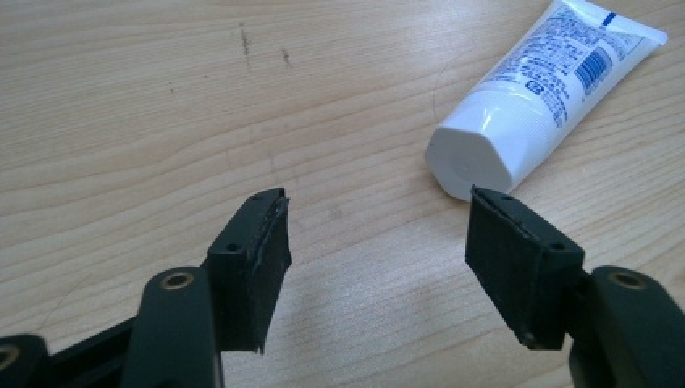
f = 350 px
Query: Camera-to-point at <18, 191> range? I need it in cm. Leave out the unit.
Result: 15.9
Query: which one closer to camera, the toothpaste tube at <542, 89> or the point at <348, 120>?
Result: toothpaste tube at <542, 89>
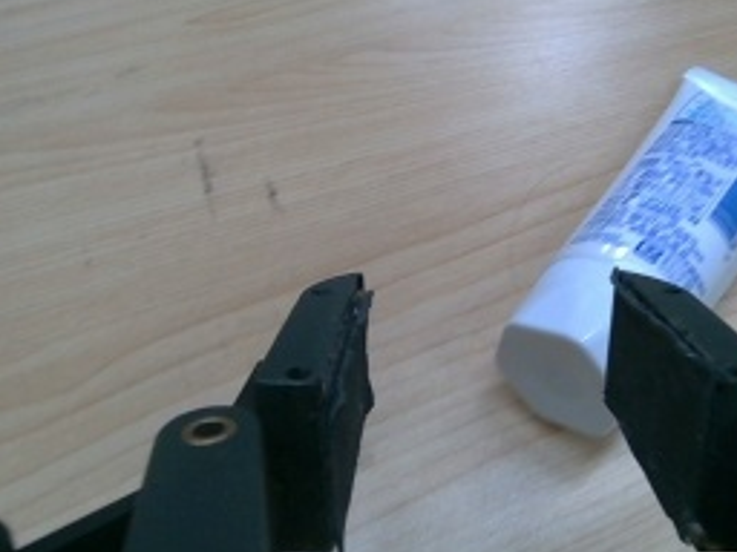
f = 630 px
Query: Camera-to-tube at <677, 231> range? I need it in cm. Leave out the unit.
Result: 15.3
Query: which one closer to camera, the point at <516, 487> or the point at <367, 205>?
Result: point at <516, 487>
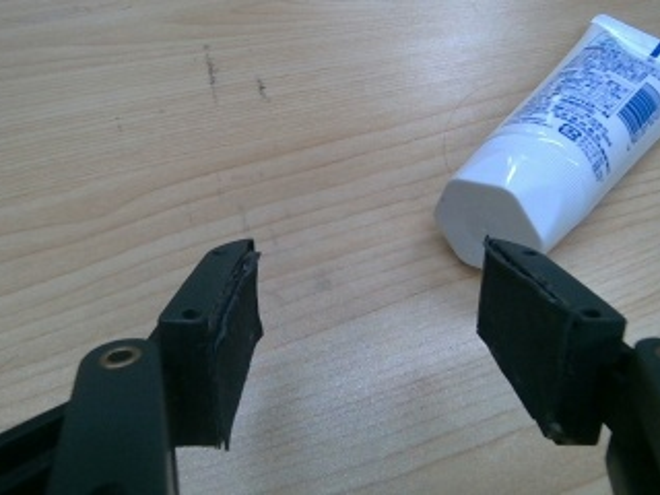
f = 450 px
Query: Camera-to-white toothpaste tube at <578, 133> range? I need it in cm. Leave out the unit.
Result: 13.6
Query: which one closer to camera, the point at <601, 242> or the point at <283, 36>?
Result: point at <601, 242>
